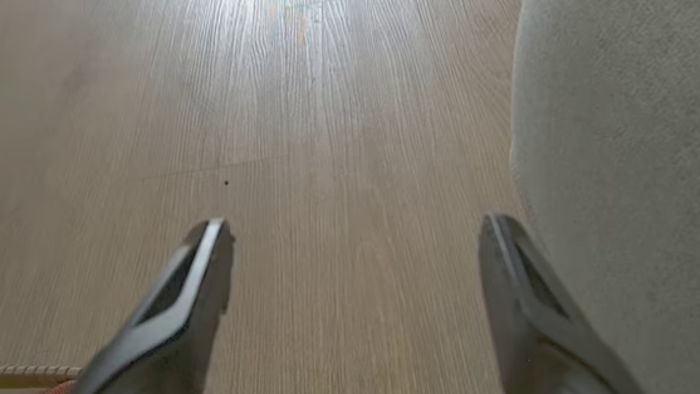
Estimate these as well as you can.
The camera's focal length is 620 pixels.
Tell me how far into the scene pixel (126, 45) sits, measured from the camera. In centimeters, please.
86.8
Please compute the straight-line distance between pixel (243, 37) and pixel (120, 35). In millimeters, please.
198
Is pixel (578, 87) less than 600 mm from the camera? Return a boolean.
True
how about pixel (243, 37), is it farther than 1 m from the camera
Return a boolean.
False
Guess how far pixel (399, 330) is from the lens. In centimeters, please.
52.0
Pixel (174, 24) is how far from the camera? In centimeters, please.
88.7
